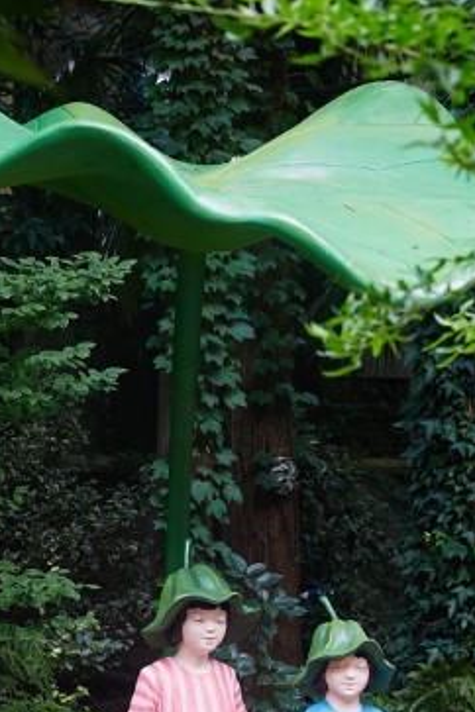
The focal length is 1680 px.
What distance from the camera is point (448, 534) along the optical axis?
9004mm

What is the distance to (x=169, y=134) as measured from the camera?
29.8 feet

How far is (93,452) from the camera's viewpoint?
1078 centimetres

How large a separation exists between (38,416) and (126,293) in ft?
4.65

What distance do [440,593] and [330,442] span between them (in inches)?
107

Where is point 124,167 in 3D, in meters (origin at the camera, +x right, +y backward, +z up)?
(-0.35, -5.33, 0.59)

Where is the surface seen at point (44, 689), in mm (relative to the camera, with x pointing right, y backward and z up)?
(-904, -7786, -1566)

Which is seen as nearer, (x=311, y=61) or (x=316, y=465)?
(x=311, y=61)

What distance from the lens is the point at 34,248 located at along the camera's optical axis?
9.97m

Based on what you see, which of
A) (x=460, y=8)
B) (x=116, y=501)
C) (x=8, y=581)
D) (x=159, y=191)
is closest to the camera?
(x=460, y=8)

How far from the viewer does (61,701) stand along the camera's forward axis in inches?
309

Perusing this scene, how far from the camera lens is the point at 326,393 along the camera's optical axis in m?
11.7

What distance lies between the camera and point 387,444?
11970 millimetres

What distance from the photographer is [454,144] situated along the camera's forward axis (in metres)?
1.71

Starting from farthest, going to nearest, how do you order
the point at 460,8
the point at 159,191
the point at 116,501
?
the point at 116,501 > the point at 159,191 > the point at 460,8

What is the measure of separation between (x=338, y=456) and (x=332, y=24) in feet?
29.1

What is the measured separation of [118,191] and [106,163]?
1.53 feet

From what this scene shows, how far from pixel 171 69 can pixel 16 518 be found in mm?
2449

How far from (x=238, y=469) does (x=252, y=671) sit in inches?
65.9

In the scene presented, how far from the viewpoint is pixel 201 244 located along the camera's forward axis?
612 centimetres

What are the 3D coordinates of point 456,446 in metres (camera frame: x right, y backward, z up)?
(1.15, -9.03, -0.48)

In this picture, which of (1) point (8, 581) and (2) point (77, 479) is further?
(2) point (77, 479)
